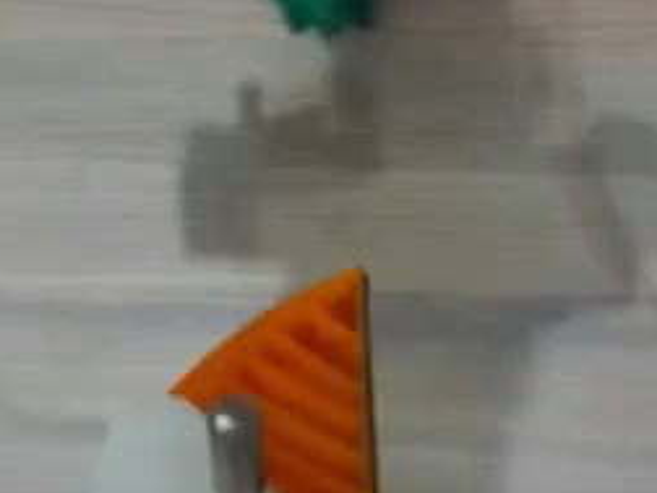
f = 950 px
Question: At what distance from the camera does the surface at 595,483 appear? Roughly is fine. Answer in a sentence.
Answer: I'd say 0.37 m.

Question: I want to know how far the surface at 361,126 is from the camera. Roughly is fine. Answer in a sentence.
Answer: I'd estimate 0.34 m.

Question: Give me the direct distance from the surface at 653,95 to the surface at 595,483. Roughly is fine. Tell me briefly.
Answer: Around 0.15 m, point to point.

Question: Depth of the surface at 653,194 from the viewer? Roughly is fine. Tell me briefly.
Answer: Approximately 0.35 m.

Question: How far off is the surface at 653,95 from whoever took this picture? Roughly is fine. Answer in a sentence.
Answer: The camera is 0.34 m from the surface at 653,95.

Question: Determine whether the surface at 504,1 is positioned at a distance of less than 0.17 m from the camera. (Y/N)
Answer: N.

